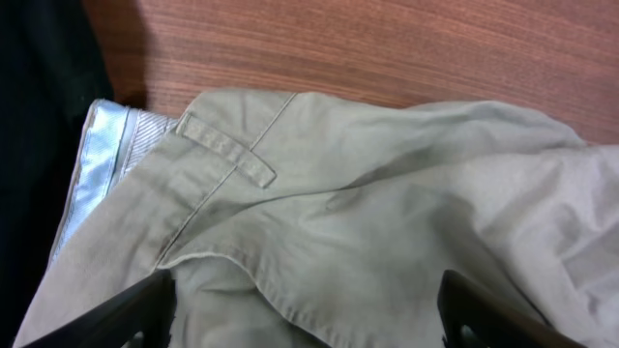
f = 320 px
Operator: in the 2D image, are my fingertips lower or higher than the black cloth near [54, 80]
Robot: lower
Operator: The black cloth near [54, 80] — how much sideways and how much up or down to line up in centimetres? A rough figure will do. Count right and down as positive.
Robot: -11, -5
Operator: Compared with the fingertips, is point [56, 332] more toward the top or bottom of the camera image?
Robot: bottom
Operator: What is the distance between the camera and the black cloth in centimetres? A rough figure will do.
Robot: 14
